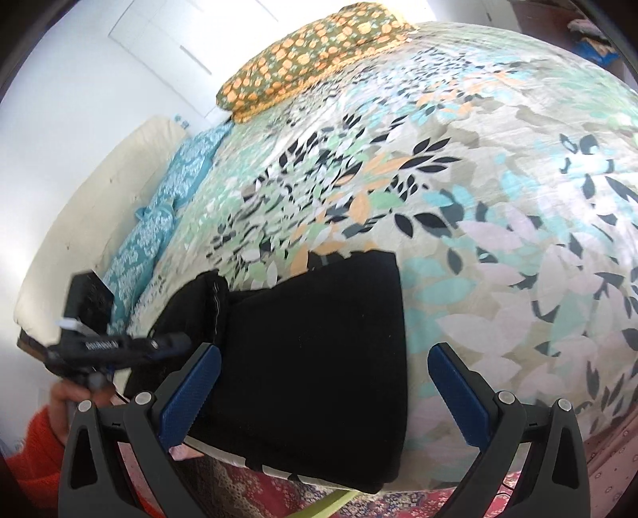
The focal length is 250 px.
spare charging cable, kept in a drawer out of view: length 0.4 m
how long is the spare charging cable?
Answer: 0.4 m
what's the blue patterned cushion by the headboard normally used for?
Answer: It's normally used to rest your head on or lean against.
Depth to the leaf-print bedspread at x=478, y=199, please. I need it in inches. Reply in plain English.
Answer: 7.9 in, roughly.
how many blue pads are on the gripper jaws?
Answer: There are two blue pads, one on each jaw.
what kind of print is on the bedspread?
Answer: It has a leaf print all over it.
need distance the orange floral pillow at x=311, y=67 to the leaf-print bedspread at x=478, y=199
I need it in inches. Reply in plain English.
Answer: About 41.0 in apart.
